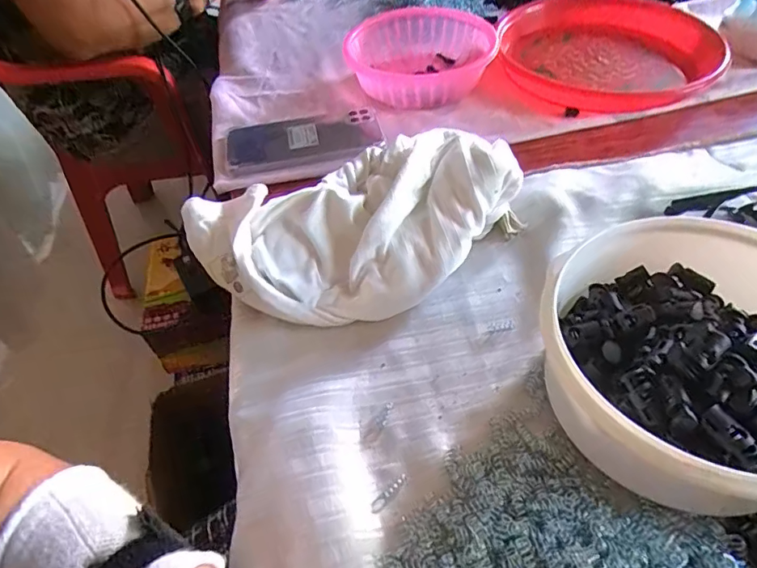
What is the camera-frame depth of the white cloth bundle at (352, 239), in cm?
38.7
